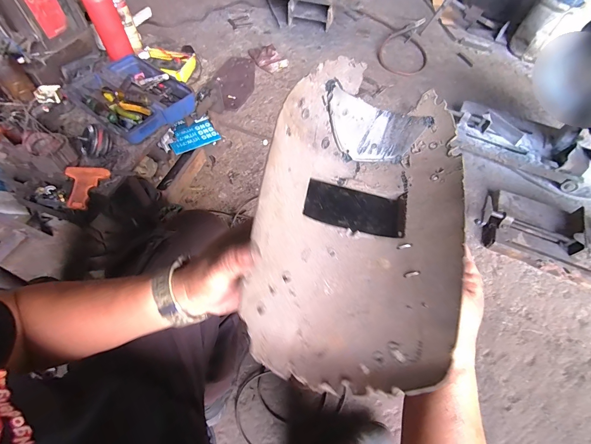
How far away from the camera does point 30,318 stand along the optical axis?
0.975 ft

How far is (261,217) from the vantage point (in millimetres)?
260

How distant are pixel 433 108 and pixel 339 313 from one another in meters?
0.242

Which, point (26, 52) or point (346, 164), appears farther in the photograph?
point (26, 52)

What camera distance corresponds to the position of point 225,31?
170.3 centimetres

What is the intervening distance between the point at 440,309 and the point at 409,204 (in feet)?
0.376

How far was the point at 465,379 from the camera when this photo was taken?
26.1 cm

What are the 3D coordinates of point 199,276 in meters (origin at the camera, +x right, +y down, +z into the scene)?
(-0.087, 0.050, 0.264)

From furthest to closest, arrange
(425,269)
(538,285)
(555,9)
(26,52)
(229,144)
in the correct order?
(555,9)
(229,144)
(538,285)
(26,52)
(425,269)

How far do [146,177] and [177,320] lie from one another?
2.539 ft

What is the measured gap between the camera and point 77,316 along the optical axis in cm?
30.8

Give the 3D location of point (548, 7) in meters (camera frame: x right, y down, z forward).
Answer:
(1.331, -1.129, 1.541)

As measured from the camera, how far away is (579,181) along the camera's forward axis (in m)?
1.117

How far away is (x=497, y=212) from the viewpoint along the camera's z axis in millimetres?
1019

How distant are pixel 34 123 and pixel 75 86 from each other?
0.192m

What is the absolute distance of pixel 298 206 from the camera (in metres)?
0.302

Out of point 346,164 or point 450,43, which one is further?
point 450,43

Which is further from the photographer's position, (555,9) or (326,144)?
(555,9)

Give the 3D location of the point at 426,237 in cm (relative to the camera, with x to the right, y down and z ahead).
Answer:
(13.3, 1.6, 29.6)

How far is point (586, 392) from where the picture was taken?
79.2 centimetres

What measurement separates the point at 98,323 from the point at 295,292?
22.1cm

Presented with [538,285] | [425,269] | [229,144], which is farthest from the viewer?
[229,144]

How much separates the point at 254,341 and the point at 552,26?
2.219 meters
